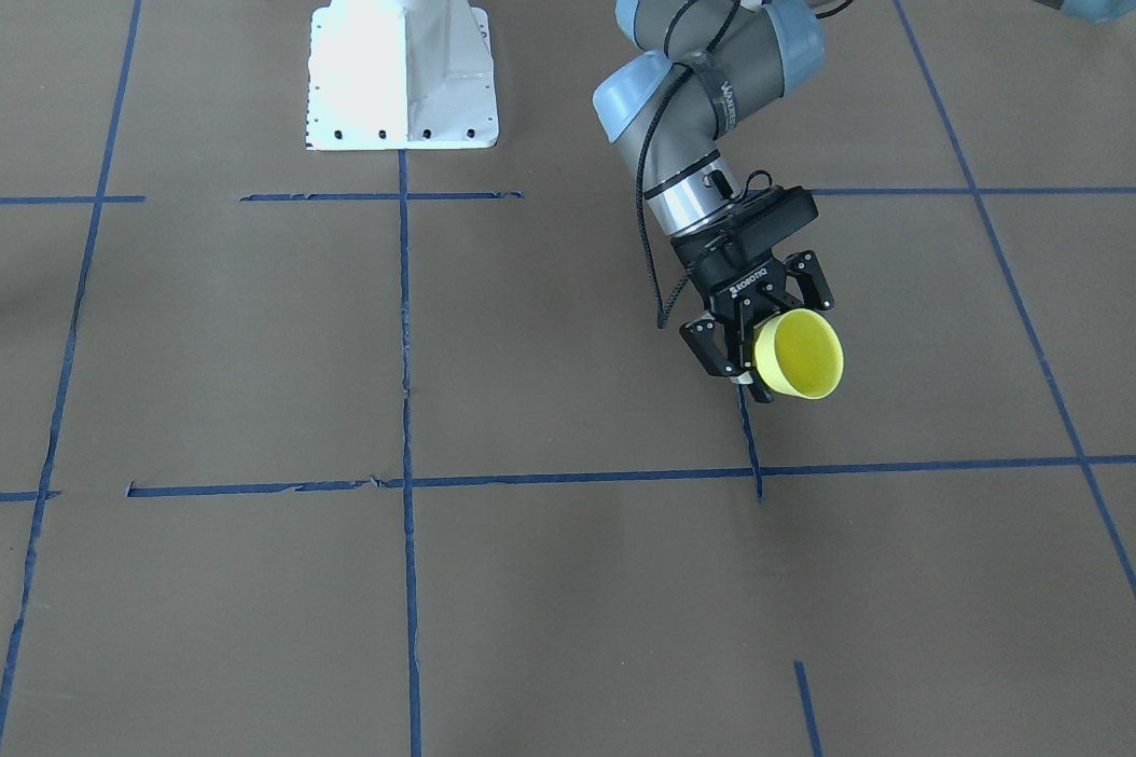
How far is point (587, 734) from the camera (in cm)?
73.7
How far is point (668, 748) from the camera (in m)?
0.73
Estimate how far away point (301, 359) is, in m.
0.89
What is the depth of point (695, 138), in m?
0.65
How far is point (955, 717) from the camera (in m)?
0.76
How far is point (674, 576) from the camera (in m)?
0.81
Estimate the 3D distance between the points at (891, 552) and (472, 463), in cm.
47.3
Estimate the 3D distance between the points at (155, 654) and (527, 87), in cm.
88.2
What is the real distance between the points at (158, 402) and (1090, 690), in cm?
105.1
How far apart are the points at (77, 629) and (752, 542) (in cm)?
72.1
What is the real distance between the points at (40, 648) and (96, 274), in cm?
44.2
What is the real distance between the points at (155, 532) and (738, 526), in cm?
64.0
